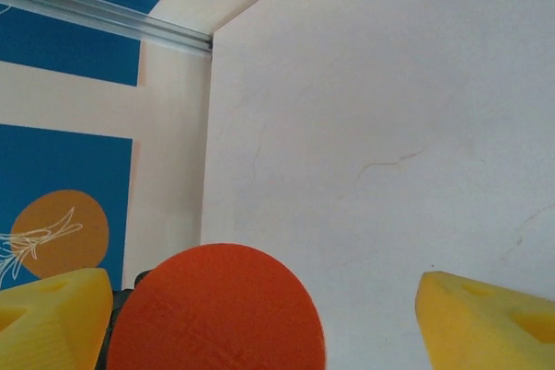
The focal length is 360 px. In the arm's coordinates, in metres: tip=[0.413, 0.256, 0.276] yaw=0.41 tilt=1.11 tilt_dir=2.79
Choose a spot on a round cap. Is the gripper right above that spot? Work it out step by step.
Round cap: pixel (214, 315)
Where the gripper would land: (263, 287)
Offset right in the picture ~ -0.001 m
Offset up in the picture ~ -0.006 m
Picture right, in the arm's axes = (cos(yaw), sin(yaw)) = (cos(0.41), sin(0.41)) = (0.917, 0.399)
Picture up, in the arm's axes = (-sin(yaw), cos(yaw)) = (-0.399, 0.917)
Move = offset right * picture right + offset up * picture up = -0.001 * (0.917, 0.399) + (-0.006) * (-0.399, 0.917) = (0.001, -0.006) m
Target = tip + move = (0.413, 0.256) + (0.001, -0.006) = (0.414, 0.250) m
Length of the move = sqrt(0.001**2 + (-0.006)**2) = 0.006 m
Lined up (within 0.02 m)? 0.006 < 0.02, so yes
